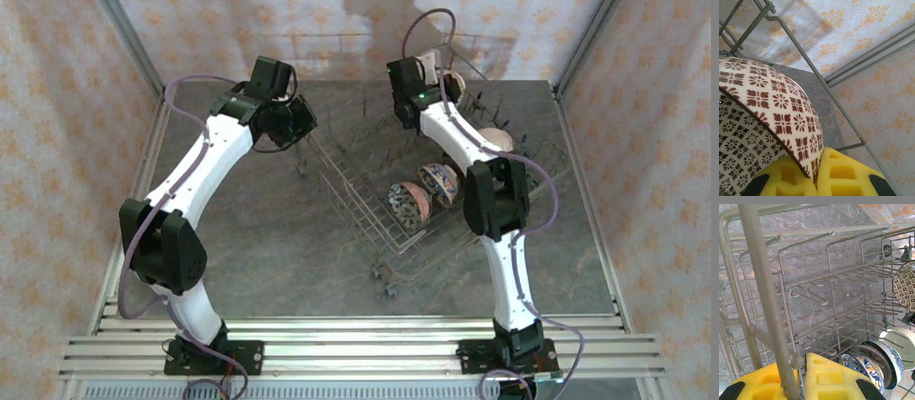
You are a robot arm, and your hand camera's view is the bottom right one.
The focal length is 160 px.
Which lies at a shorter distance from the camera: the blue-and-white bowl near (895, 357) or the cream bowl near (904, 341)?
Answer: the blue-and-white bowl
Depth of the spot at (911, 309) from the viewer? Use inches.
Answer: 14.4 inches
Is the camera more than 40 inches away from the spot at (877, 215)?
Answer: nope
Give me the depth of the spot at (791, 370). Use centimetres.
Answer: 6.0 centimetres
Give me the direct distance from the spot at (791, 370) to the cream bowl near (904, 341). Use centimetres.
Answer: 45.1 centimetres
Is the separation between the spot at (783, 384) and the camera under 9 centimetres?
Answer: yep
